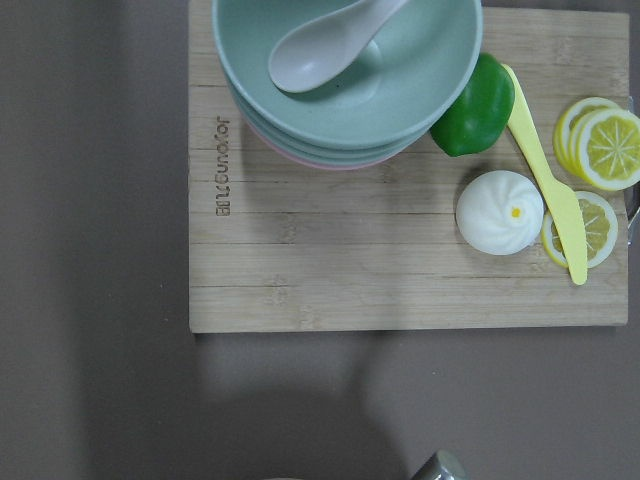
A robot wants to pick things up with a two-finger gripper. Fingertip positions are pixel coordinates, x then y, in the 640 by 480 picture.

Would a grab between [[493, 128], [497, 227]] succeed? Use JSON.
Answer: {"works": false, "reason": "finger_hits_object"}

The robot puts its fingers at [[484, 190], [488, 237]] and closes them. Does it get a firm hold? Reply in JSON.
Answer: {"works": false, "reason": "too_narrow"}

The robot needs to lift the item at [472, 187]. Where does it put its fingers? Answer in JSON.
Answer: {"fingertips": [[488, 158], [496, 268]]}

